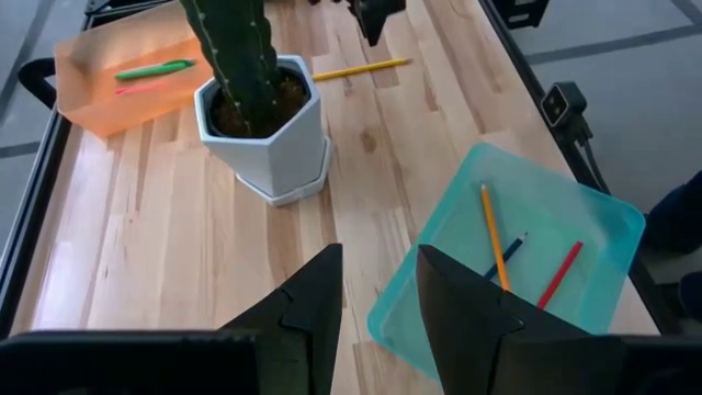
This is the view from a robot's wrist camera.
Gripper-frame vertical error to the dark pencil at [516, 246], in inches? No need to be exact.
Down: 5 in.
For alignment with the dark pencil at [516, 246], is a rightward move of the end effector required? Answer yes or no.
Yes.
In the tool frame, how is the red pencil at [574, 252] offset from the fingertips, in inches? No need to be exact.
Right: 10 in, then down: 6 in, then forward: 11 in.
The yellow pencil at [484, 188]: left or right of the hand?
Right.
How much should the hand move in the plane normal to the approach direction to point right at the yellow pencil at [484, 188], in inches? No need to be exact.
Right: 6 in, then down: 3 in.
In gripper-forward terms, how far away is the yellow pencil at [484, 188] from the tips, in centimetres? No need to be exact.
34 cm.
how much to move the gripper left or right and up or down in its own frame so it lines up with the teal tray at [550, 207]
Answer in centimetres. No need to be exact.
Right: 23 cm, then down: 10 cm.
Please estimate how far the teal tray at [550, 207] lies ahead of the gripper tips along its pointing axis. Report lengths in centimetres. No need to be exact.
31 cm.
